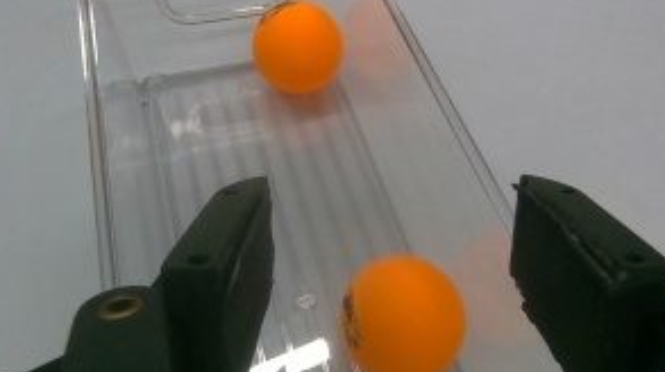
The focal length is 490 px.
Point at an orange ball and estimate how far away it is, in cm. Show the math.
Position in the image: (402, 307)
Endpoints: (341, 320), (466, 320)
Span in pixels = 466 - 341 = 125 px
Physical span ~ 3.9 cm
Depth = focal length * physical span / span in pixels = 490 * 3.9 / 125 = 15.3 cm
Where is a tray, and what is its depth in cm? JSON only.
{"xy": [364, 153], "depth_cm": 22.2}
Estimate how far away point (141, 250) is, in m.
0.190
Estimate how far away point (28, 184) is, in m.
0.201
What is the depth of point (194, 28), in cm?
25.0
